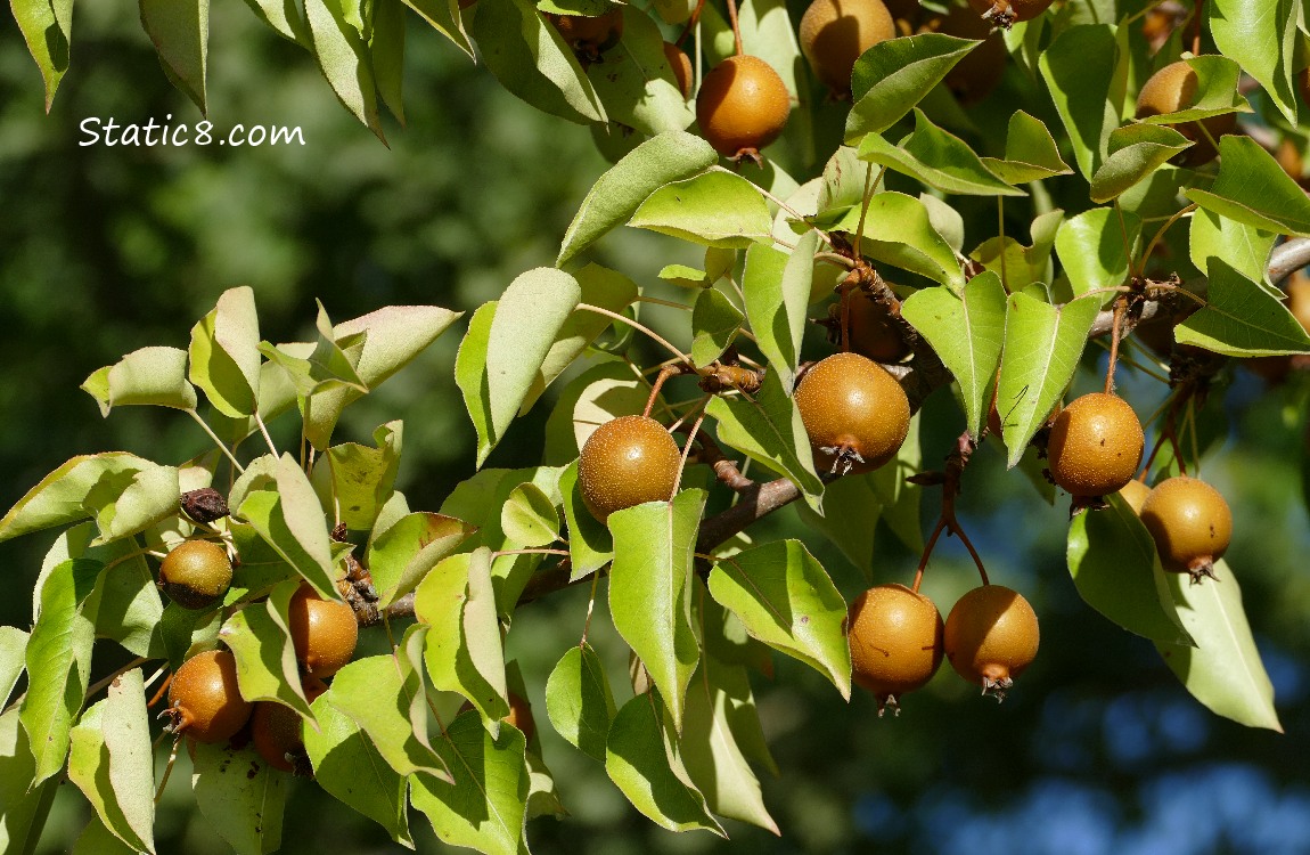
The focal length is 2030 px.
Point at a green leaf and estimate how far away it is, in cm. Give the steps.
Pixel: (656, 589)
Opposite edges: (654, 503), (674, 725)
Apparent size = sqrt((674 - 654)**2 + (725 - 503)**2) = 223 px
Actual size ~ 3.4 cm
Distance from the camera = focal length * actual size / apparent size = 2030 * 3.4 / 223 = 31.0 cm
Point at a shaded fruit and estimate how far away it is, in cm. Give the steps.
Pixel: (893, 642)
Opposite edges: (892, 708), (895, 585)
Apparent size = sqrt((895 - 892)**2 + (708 - 585)**2) = 123 px
Actual size ~ 2.1 cm
Distance from the camera = focal length * actual size / apparent size = 2030 * 2.1 / 123 = 34.7 cm
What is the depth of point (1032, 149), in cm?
32.7
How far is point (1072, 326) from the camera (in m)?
0.318
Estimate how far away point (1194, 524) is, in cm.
36.4
